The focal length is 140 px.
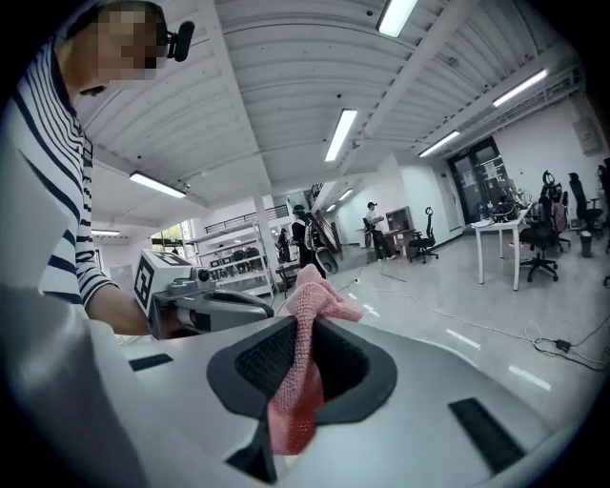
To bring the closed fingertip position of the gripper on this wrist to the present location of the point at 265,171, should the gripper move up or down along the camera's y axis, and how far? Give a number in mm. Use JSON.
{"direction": "up", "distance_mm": 1573}

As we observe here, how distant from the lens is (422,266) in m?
2.421

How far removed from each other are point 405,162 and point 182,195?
5.134 meters

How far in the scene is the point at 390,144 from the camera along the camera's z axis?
2756mm

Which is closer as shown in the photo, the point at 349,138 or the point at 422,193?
the point at 349,138

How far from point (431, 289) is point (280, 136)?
3.269 metres

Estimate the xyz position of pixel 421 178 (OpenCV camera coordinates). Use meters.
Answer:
(3.177, -1.829, 3.108)

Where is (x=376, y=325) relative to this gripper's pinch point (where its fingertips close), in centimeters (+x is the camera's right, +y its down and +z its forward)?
(79.5, 83.3, 127.4)

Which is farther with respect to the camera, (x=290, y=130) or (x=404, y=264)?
(x=404, y=264)

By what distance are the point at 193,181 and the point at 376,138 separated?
3861 millimetres

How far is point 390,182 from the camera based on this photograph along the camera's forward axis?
3483 millimetres

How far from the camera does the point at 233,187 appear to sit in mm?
3236

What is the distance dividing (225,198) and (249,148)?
6.390 feet

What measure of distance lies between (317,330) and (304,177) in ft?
13.252

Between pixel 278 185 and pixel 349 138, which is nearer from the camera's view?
pixel 349 138

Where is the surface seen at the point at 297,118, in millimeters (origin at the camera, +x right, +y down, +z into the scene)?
(-116, -1891, 1738)

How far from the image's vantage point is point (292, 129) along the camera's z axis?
6.329 feet

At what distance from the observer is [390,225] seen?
3.873m

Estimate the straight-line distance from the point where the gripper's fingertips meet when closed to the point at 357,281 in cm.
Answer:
299.4

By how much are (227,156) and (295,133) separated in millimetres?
1240

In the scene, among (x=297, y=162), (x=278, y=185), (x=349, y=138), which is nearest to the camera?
(x=349, y=138)

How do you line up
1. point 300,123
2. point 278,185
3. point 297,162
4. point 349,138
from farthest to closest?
point 278,185 > point 297,162 > point 349,138 > point 300,123

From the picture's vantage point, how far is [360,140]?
7.678 feet

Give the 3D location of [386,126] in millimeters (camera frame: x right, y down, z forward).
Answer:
(1593, -2352, 2137)

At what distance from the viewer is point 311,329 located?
95mm

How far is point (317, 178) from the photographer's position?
369.6cm

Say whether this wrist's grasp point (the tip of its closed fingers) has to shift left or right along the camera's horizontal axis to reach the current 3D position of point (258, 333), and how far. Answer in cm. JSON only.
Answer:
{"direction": "left", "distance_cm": 2.2}
